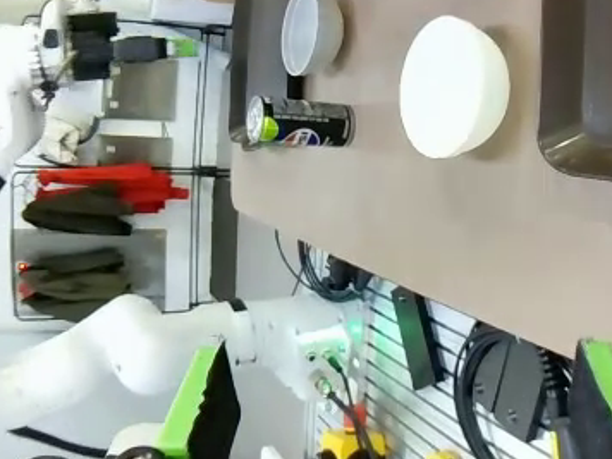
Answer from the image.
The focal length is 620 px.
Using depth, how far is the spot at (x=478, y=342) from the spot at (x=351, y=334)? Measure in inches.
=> 13.0 in.
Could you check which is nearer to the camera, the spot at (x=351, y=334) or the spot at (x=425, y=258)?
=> The spot at (x=425, y=258).
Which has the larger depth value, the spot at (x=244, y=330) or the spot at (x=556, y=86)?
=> The spot at (x=244, y=330).
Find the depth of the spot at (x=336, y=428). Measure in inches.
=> 41.4 in.
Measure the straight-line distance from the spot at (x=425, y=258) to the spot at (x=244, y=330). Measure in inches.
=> 18.5 in.
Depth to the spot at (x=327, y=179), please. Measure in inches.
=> 30.8 in.
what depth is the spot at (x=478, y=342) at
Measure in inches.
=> 27.6 in.
